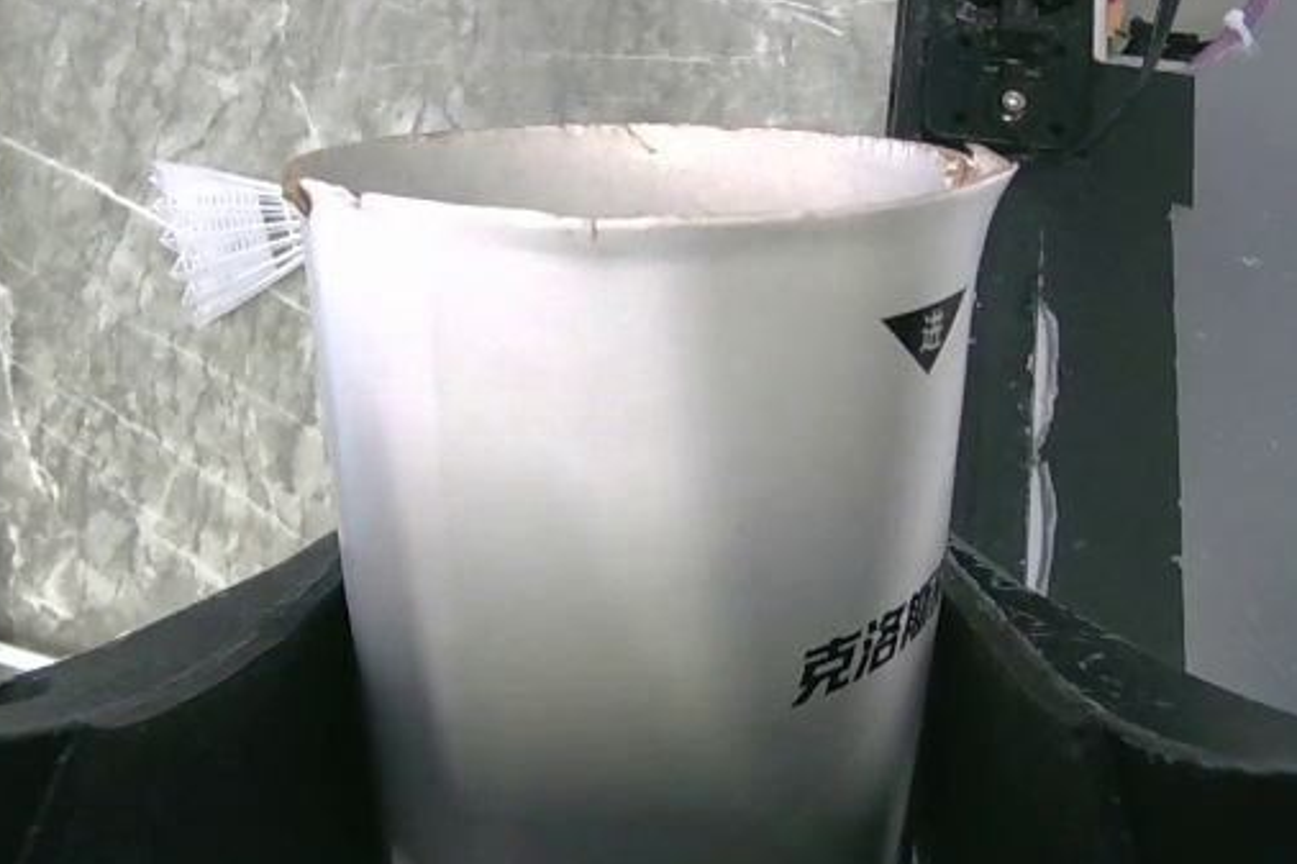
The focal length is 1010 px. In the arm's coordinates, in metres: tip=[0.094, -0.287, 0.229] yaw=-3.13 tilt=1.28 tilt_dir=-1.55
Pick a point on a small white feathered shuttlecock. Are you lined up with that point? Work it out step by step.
Small white feathered shuttlecock: at (234, 234)
Spot straight below the gripper: (666, 520)
Gap right in the picture ≈ -0.202 m
Gap up in the picture ≈ 0.182 m
Picture right, in the arm's axes = (cos(yaw), sin(yaw)) = (cos(-3.13), sin(-3.13)) = (-1.000, -0.012)
Picture up, in the arm's axes = (-sin(yaw), cos(yaw)) = (0.012, -1.000)
Move = gap right × picture right + gap up × picture up = -0.202 × (-1.000, -0.012) + 0.182 × (0.012, -1.000) = (0.204, -0.180) m
Target = tip + move = (0.094, -0.287) + (0.204, -0.180) = (0.298, -0.467) m
Distance to move = √(0.204² + (-0.180)²) = 0.272 m
Lined up (within 0.02 m)? 0.272 ≥ 0.02, so no
